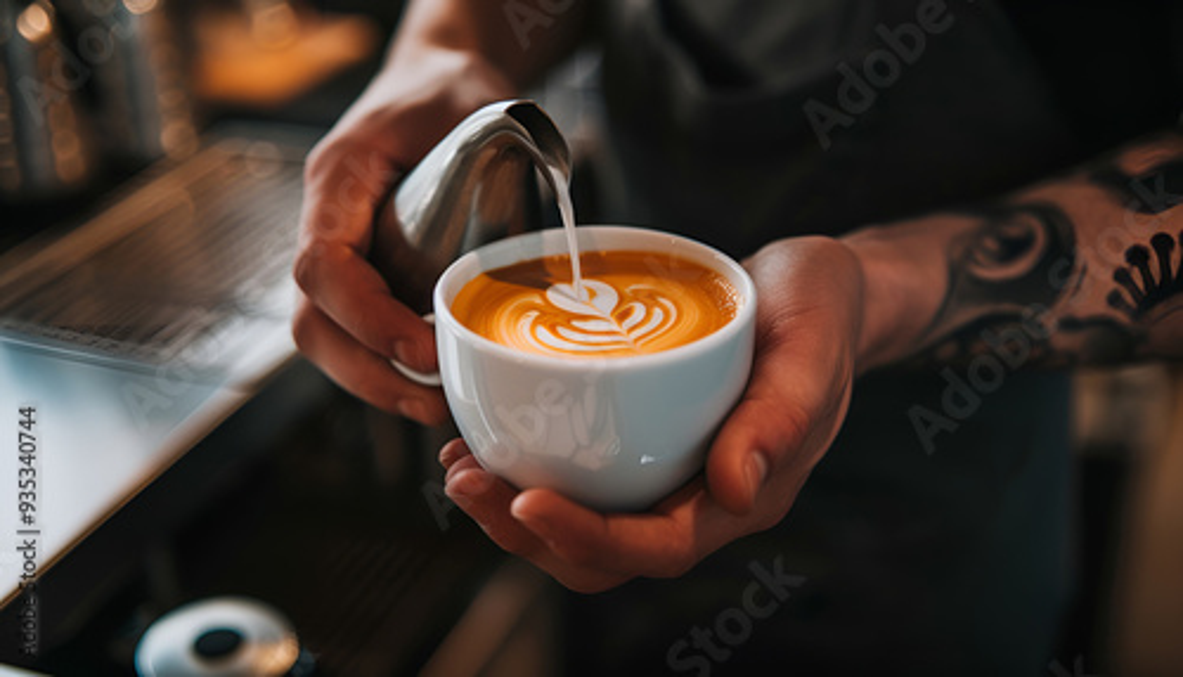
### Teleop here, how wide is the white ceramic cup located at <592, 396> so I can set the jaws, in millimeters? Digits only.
90

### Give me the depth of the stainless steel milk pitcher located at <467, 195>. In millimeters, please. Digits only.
501

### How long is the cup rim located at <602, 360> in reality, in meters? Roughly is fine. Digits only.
0.10

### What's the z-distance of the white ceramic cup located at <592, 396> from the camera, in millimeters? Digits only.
430

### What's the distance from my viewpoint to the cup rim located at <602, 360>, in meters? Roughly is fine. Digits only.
0.43

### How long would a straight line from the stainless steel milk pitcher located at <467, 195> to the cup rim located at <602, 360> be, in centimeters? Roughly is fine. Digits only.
10

